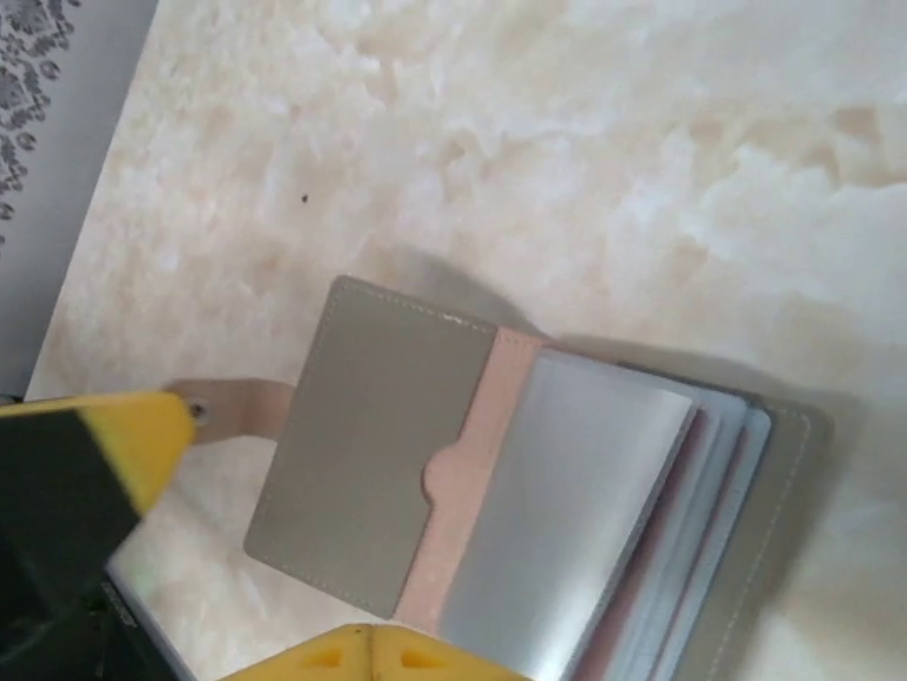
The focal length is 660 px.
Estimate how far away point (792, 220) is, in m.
0.170
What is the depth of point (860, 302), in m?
0.156
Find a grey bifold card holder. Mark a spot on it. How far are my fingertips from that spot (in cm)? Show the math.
Where the fingertips would meet: at (375, 659), depth ≈ 9.3 cm
Grey bifold card holder: at (577, 512), depth ≈ 17.5 cm
Ahead = object depth − fingertip depth = 17.5 − 9.3 = 8.2 cm
Right of the fingertips ≈ 5.4 cm
Down from the fingertips ≈ -0.8 cm
Distance = √(ahead² + right² + down²) = √(8.2² + 5.4² + (-0.8)²) = 9.9 cm
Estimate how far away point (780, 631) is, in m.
0.155
